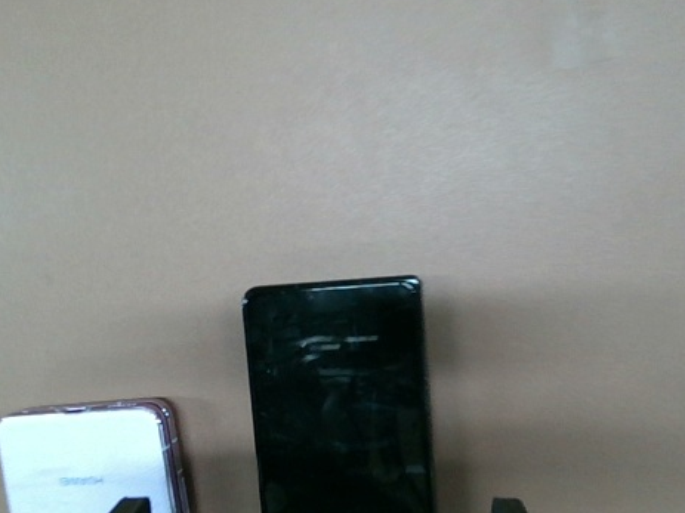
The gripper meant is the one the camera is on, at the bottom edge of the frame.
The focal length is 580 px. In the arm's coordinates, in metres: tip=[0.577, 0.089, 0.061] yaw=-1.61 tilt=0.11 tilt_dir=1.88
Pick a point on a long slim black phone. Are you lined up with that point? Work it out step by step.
Long slim black phone: at (341, 451)
Going straight down, the gripper lands at: (347, 436)
Error right in the picture ≈ -0.003 m
Error up in the picture ≈ -0.006 m
Picture right, in the arm's axes = (cos(yaw), sin(yaw)) = (cos(-1.61), sin(-1.61)) = (-0.039, -0.999)
Picture up, in the arm's axes = (-sin(yaw), cos(yaw)) = (0.999, -0.039)
Move = error right · picture right + error up · picture up = -0.003 · (-0.039, -0.999) + (-0.006) · (0.999, -0.039) = (-0.006, 0.003) m
Goal = tip + move = (0.577, 0.089) + (-0.006, 0.003) = (0.571, 0.092) m
Distance to move = √((-0.006)² + 0.003²) = 0.007 m
Lined up (within 0.02 m)? 0.007 < 0.02, so yes
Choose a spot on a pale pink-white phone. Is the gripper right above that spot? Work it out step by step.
Pale pink-white phone: at (89, 488)
Going straight down, the gripper lands at: (347, 436)
Error right in the picture ≈ -0.109 m
Error up in the picture ≈ -0.025 m
Picture right, in the arm's axes = (cos(yaw), sin(yaw)) = (cos(-1.61), sin(-1.61)) = (-0.039, -0.999)
Picture up, in the arm's axes = (-sin(yaw), cos(yaw)) = (0.999, -0.039)
Move = error right · picture right + error up · picture up = -0.109 · (-0.039, -0.999) + (-0.025) · (0.999, -0.039) = (-0.021, 0.110) m
Goal = tip + move = (0.577, 0.089) + (-0.021, 0.110) = (0.556, 0.199) m
Distance to move = √((-0.021)² + 0.110²) = 0.112 m
Lined up (within 0.02 m)? 0.112 ≥ 0.02, so no
